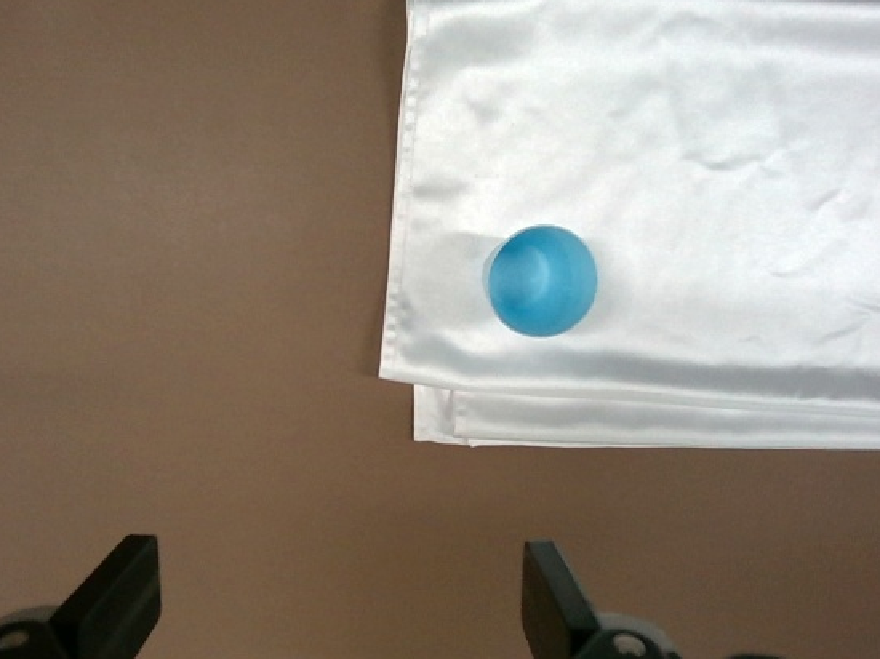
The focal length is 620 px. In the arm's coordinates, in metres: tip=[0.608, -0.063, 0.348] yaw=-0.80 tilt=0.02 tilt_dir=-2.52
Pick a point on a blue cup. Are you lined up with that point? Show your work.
Blue cup: pixel (552, 280)
Spot straight below the gripper: (370, 366)
Error right in the image ≈ 0.131 m
Error up in the image ≈ 0.068 m
Image right, in the arm's axes = (cos(yaw), sin(yaw)) = (cos(-0.80), sin(-0.80)) = (0.697, -0.717)
Image up, in the arm's axes = (-sin(yaw), cos(yaw)) = (0.717, 0.697)
Move = error right * image right + error up * image up = 0.131 * (0.697, -0.717) + 0.068 * (0.717, 0.697) = (0.140, -0.047) m
New position = tip + move = (0.608, -0.063) + (0.140, -0.047) = (0.748, -0.110) m
Length of the move = sqrt(0.140^2 + (-0.047)^2) = 0.148 m
Lined up (within 0.02 m)? 0.148 >= 0.02, so no
